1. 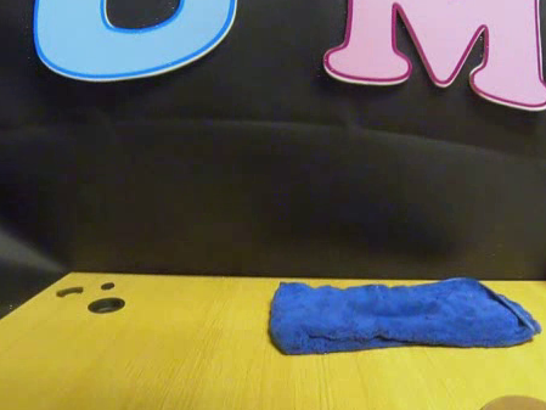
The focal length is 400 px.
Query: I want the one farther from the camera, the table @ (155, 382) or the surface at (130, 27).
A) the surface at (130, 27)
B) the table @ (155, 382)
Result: A) the surface at (130, 27)
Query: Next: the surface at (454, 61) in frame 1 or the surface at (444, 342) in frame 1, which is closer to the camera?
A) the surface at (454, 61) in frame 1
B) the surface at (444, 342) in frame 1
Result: B) the surface at (444, 342) in frame 1
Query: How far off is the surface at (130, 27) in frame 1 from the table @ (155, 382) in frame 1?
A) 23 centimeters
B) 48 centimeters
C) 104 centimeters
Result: B) 48 centimeters
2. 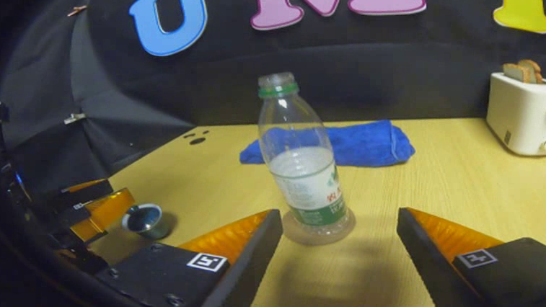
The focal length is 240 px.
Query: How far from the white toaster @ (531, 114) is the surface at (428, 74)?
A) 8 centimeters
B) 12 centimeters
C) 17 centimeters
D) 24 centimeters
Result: D) 24 centimeters
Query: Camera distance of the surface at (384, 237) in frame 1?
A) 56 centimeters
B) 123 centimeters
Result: A) 56 centimeters
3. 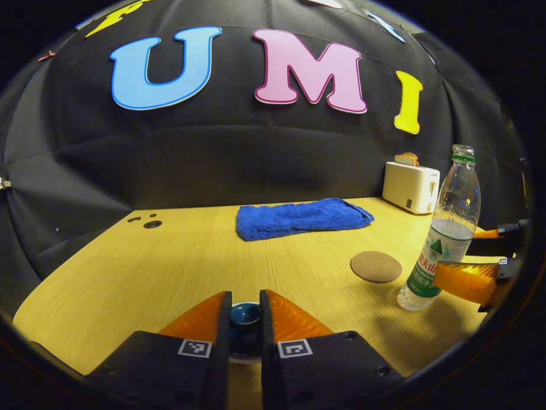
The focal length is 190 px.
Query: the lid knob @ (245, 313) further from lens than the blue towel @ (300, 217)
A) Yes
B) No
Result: B) No
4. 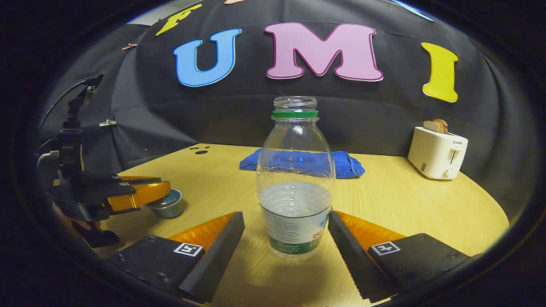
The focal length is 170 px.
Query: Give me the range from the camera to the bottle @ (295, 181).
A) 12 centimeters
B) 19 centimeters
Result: A) 12 centimeters
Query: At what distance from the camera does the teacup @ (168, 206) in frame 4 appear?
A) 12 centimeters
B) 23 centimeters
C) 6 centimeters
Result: B) 23 centimeters
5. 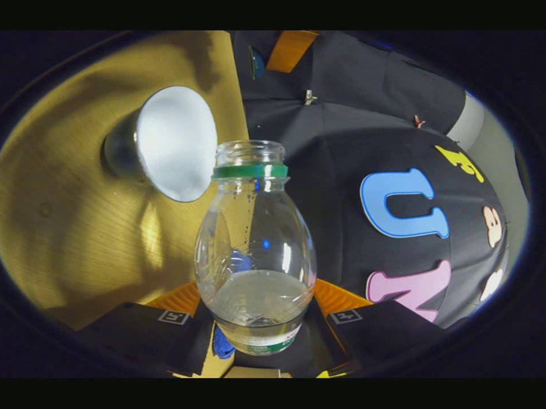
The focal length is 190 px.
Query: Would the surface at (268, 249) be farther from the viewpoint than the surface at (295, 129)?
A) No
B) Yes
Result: A) No
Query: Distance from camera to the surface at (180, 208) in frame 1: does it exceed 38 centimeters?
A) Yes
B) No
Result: A) Yes
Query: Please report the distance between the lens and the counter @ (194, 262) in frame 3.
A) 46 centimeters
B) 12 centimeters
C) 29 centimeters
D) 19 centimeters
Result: C) 29 centimeters
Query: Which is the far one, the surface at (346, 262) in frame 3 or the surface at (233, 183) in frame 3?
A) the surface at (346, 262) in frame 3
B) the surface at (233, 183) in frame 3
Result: B) the surface at (233, 183) in frame 3
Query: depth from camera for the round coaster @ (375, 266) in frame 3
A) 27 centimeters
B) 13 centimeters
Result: A) 27 centimeters
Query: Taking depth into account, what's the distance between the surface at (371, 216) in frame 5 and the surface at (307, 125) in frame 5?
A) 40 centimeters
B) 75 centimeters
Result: A) 40 centimeters
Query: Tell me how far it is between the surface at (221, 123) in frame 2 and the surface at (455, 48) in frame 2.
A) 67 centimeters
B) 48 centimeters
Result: A) 67 centimeters
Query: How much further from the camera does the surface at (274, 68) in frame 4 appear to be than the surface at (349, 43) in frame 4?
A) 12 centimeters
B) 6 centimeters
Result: A) 12 centimeters
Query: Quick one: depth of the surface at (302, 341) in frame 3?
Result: 7 centimeters
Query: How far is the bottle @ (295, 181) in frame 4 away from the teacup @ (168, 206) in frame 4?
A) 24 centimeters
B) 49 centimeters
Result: A) 24 centimeters
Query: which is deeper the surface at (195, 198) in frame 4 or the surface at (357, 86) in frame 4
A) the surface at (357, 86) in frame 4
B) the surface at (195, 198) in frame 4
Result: A) the surface at (357, 86) in frame 4
